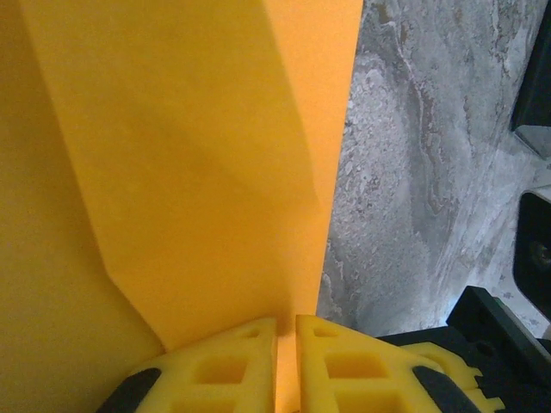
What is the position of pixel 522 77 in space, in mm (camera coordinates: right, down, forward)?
(183, -98, 252)

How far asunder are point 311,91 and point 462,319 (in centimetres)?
13.0

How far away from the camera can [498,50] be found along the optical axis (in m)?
0.19

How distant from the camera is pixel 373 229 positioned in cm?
13.0

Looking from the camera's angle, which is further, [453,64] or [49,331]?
[453,64]

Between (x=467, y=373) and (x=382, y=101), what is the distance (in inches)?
3.77

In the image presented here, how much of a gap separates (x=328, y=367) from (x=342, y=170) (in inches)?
2.19

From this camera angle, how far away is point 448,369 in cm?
11.5

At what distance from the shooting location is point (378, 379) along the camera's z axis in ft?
0.19

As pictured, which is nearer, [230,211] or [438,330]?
[230,211]

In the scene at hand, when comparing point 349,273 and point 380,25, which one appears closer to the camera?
point 380,25

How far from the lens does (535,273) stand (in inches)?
4.47

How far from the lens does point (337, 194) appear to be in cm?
10.4

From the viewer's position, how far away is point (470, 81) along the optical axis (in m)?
0.17

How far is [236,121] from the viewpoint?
0.215 feet

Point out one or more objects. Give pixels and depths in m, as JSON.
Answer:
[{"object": "sheet", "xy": [199, 172], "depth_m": 0.063}]

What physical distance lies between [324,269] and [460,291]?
0.827 ft

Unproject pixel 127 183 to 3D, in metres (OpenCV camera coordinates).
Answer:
(-0.025, -0.004, 0.054)
